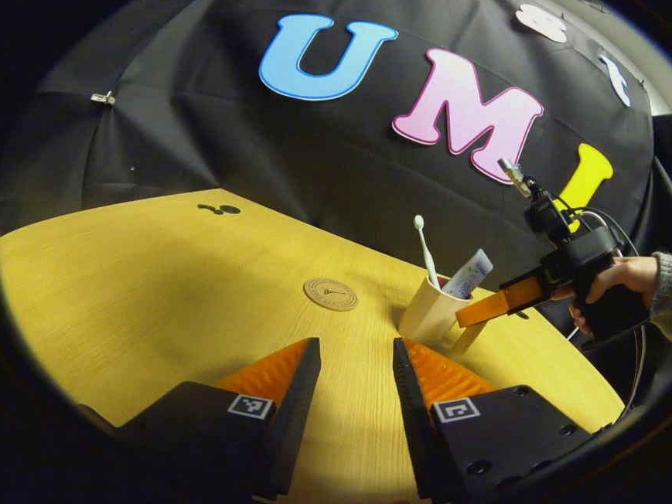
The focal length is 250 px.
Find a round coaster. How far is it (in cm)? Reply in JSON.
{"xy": [326, 292], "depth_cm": 39.3}
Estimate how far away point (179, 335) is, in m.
0.181
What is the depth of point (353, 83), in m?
0.483
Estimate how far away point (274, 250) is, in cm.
46.0
